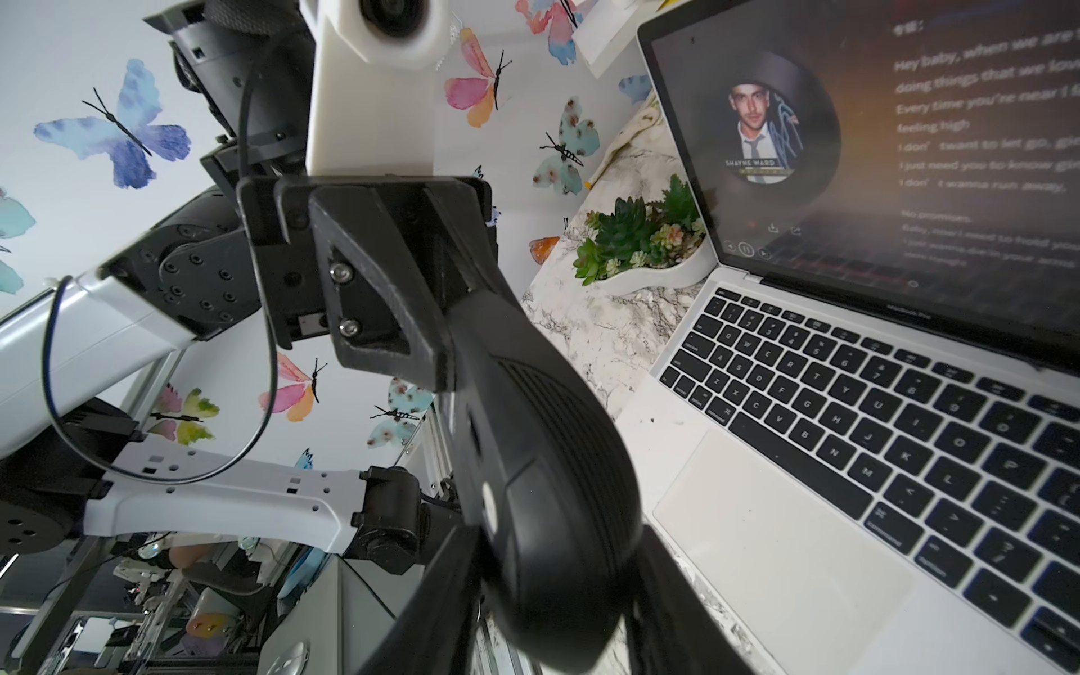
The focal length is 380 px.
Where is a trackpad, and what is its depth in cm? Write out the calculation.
Location: (815, 584)
Edges: (734, 611), (818, 498)
Apparent size = √((818 - 734)² + (611 - 498)²) = 141 px
Real size ≈ 8.7 cm
Depth = focal length × real size / apparent size = 380 × 8.7 / 141 = 23.4 cm
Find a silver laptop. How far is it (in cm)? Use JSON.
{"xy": [849, 423], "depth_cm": 24.2}
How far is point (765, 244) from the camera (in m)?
0.299
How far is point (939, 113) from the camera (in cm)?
16.2
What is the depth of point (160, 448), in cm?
32.3
